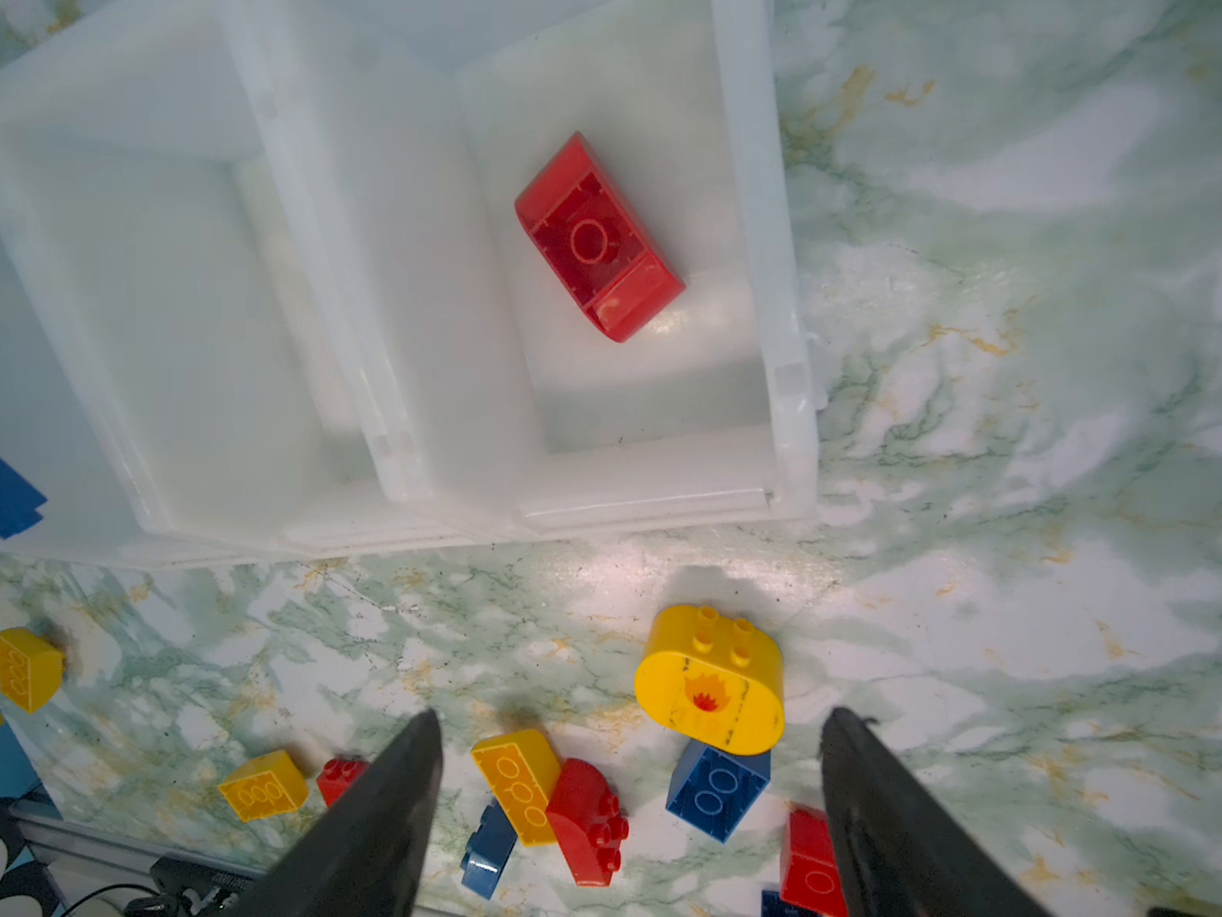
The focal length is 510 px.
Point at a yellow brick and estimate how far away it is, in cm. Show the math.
Location: (265, 788)
Opposite edges: (247, 763), (282, 813)
Span in the image = √((282 − 247)² + (813 − 763)²) = 61 px
Physical span ≈ 4.0 cm
Distance from the camera = focal length × physical span ÷ span in the image = 510 × 4.0 ÷ 61 = 33.4 cm
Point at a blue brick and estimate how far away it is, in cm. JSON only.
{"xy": [719, 781], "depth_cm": 24.0}
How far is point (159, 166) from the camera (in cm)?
20.0
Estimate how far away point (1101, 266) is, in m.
0.161
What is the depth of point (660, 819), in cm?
28.5
